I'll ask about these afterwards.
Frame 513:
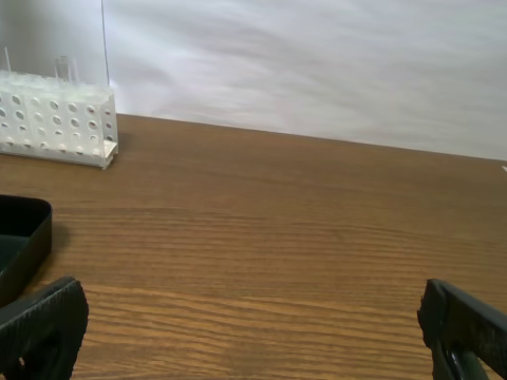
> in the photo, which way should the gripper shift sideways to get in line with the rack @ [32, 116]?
left
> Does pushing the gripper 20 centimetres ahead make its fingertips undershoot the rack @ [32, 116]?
yes
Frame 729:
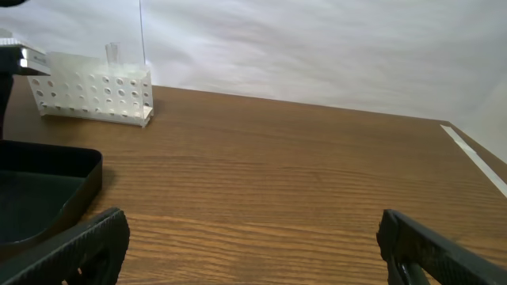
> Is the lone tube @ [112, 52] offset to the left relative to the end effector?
yes
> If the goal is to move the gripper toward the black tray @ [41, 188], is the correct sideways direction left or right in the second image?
left
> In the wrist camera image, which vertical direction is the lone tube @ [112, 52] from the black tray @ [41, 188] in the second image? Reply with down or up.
up
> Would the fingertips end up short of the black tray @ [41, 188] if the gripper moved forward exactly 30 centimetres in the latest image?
no
